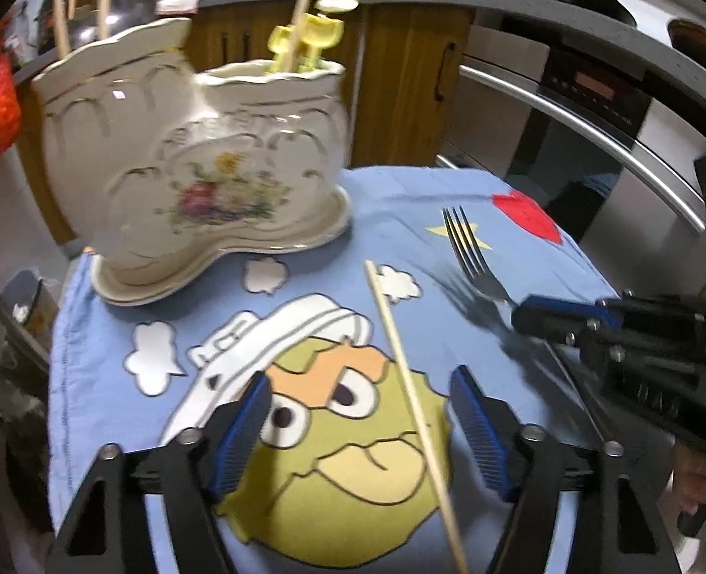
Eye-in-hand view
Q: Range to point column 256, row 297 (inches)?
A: 6.9 in
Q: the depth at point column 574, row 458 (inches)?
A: 2.3 in
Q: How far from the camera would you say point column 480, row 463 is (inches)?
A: 3.0 in
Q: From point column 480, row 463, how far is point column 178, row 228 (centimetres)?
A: 16.4 cm
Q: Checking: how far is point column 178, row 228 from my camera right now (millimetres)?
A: 135 mm
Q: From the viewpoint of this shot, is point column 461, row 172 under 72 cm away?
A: Yes
